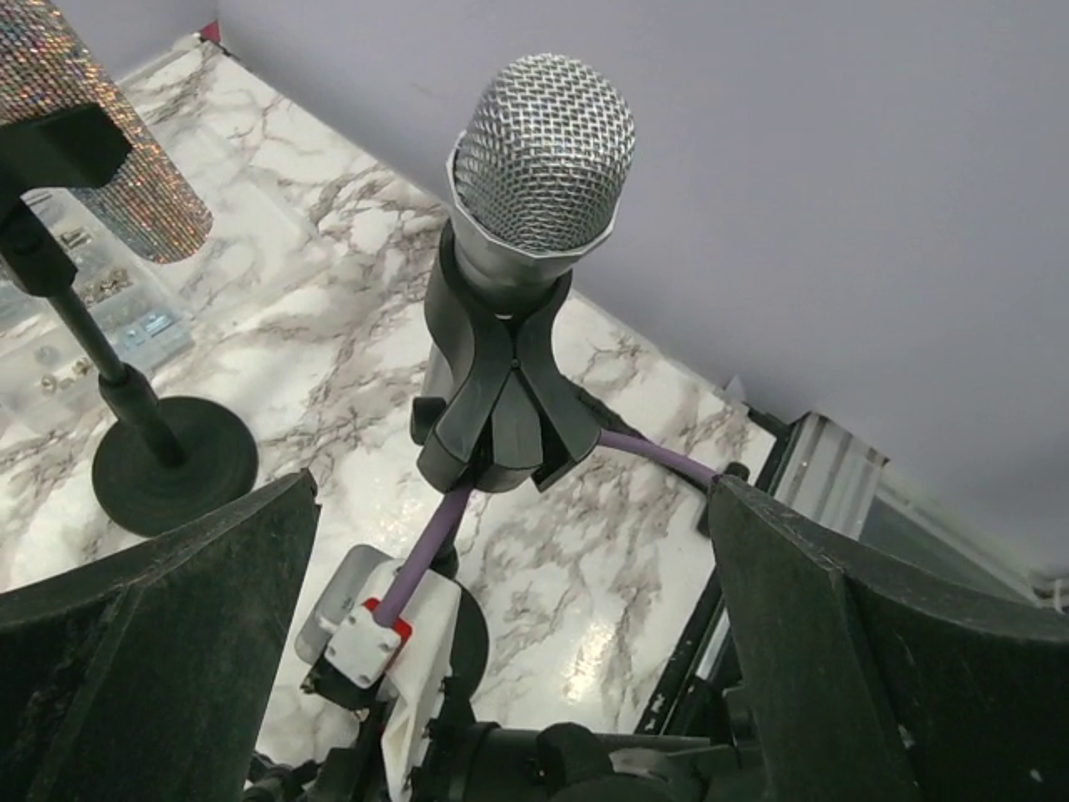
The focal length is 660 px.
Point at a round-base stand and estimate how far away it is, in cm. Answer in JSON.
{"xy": [151, 497], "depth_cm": 46.2}
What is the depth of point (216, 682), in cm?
10.4
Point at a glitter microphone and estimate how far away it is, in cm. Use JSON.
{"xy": [50, 74], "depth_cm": 21.0}
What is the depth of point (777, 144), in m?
0.470
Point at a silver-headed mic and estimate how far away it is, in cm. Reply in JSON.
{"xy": [540, 162], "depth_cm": 15.7}
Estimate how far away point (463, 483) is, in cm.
21.4
